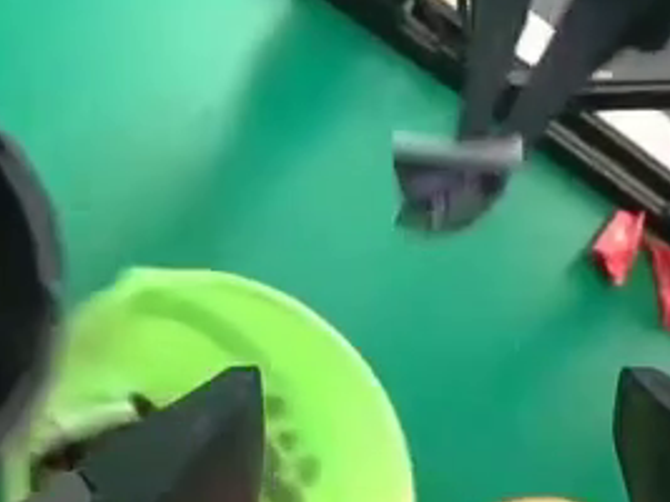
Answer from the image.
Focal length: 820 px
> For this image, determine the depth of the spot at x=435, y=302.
53.7 cm
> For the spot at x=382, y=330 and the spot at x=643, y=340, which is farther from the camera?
the spot at x=643, y=340
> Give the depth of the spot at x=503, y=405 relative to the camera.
52.5 cm
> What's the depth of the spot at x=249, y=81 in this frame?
54.4 cm
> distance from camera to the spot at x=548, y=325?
58.4 cm
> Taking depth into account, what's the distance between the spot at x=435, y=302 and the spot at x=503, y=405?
8.0 cm
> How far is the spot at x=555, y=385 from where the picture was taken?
56.0 cm
